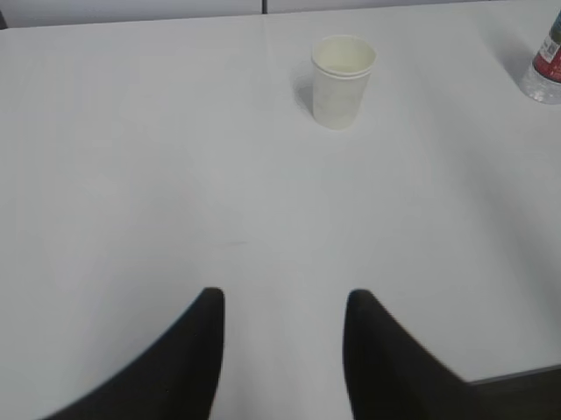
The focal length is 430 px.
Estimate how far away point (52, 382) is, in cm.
32.4
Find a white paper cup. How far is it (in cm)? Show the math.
Location: (342, 80)
Edges: (343, 35), (343, 128)
Size in pixels = 128 - 35 = 93 px
Real size ≈ 10.3 cm
Distance = focal length × real size / size in pixels = 430 × 10.3 / 93 = 47.6 cm
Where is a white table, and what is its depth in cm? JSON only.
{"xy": [132, 175], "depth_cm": 45.6}
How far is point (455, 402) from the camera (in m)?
0.070
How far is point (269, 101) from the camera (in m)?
0.539
